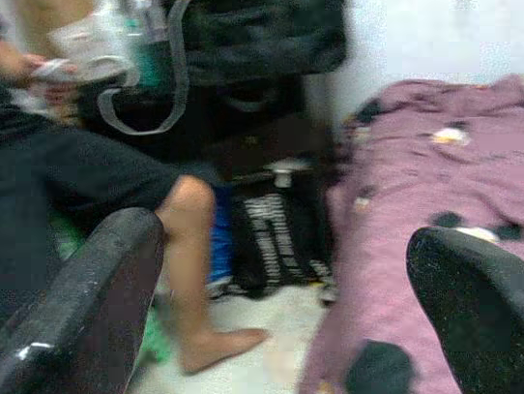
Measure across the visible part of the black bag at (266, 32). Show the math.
Actual size ≈ 38.1 cm
Edges: (184, 32), (343, 32)
Size in the image = 343 - 184 = 159 px
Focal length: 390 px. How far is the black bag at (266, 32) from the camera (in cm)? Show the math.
Depth = focal length · actual size / size in the image = 390 · 38.1 / 159 = 93.5 cm
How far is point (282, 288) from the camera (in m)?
1.27
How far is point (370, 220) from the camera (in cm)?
73.3
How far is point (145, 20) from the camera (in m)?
1.19
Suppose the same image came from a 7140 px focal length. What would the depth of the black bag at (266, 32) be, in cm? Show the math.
Depth = focal length · actual size / size in the image = 7140 · 38.1 / 159 = 1710.9 cm
